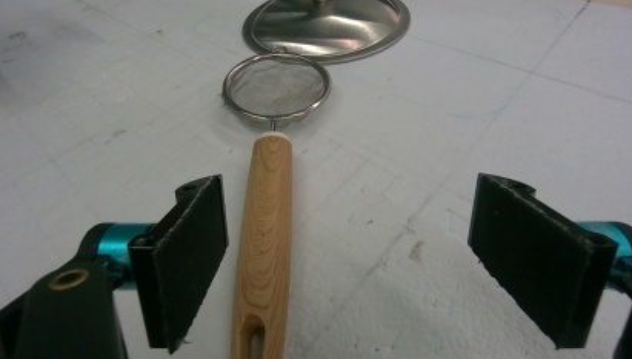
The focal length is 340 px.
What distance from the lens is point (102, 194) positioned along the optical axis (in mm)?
186

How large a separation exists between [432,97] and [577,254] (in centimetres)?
16.7

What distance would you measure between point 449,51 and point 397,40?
0.133 ft

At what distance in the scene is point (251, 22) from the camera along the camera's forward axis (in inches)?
11.94

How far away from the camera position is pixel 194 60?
0.274 meters

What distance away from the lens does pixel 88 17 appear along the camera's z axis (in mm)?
351

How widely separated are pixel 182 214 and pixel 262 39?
0.240 meters

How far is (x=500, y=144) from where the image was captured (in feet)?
0.606

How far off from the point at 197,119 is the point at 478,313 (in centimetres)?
19.3

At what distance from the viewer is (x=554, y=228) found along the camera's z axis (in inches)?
2.78

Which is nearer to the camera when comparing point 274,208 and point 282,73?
point 274,208

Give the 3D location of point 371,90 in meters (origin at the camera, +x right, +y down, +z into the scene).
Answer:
(0.037, -0.060, 0.227)

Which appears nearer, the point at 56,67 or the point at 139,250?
the point at 139,250

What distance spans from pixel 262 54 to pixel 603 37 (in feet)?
0.825

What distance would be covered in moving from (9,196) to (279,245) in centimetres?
17.3

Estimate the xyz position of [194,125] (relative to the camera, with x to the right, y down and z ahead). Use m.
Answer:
(-0.080, -0.035, 0.219)

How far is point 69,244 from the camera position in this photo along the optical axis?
16.6 cm

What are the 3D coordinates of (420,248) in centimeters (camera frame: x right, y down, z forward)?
(4.6, 3.1, 14.8)

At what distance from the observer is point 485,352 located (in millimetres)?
120

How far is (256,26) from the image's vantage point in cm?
29.4

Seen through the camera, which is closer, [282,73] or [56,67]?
[282,73]

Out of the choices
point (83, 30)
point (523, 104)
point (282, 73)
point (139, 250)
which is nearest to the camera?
point (139, 250)

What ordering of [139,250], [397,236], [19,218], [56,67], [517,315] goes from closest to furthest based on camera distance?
[139,250] < [517,315] < [397,236] < [19,218] < [56,67]
